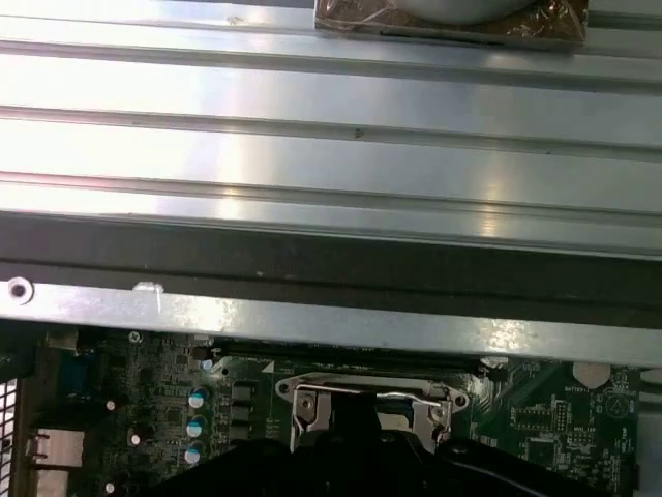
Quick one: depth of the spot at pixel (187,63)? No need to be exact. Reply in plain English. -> It's 25 centimeters away.
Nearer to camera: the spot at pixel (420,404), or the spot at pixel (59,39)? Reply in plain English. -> I'd say the spot at pixel (420,404).
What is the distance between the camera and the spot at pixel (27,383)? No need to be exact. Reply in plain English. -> I'd say 19 centimeters.
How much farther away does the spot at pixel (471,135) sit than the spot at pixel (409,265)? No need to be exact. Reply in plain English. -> 18 centimeters, approximately.
